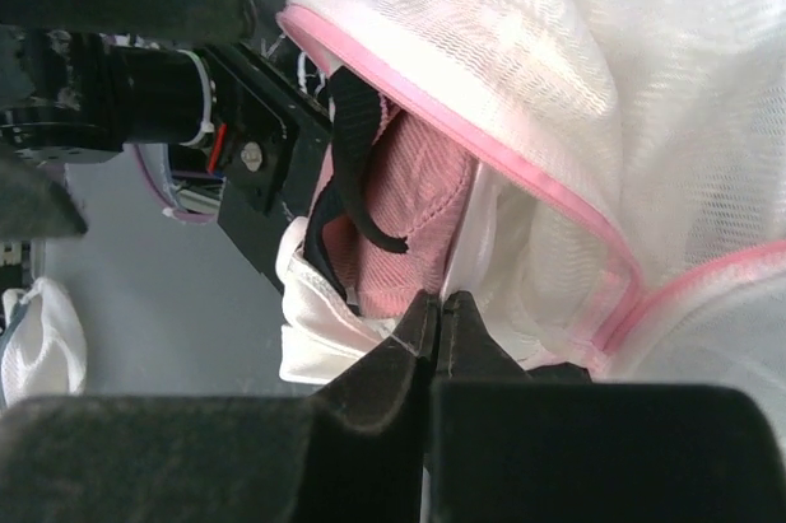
[INFO] the bag at <581, 66> left/right from fingers (cm; use signs: + is right): 3.3
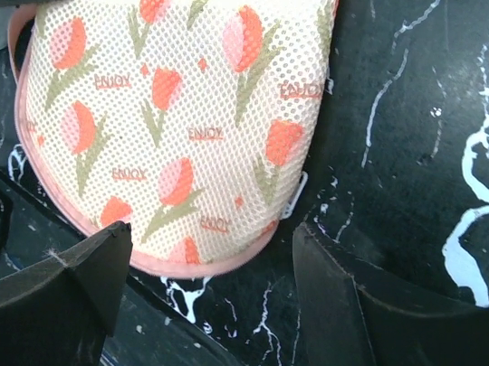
[INFO] the bag at <171, 77> left/right from fingers (cm; count right as positive): -2.2
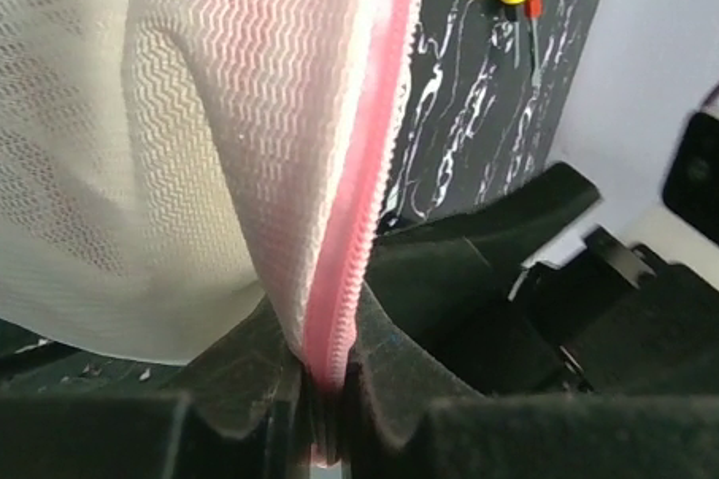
[INFO] the zipper at <353, 219> left/right from fingers (cm; count right as positive): 0.5
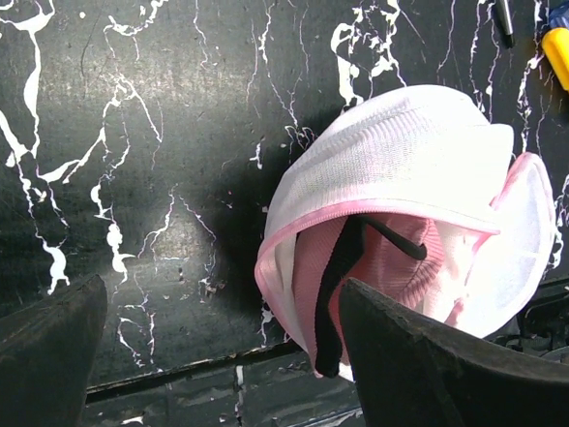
[INFO] the black strap at <350, 244> left/right from fingers (cm; positive means right): 5.9
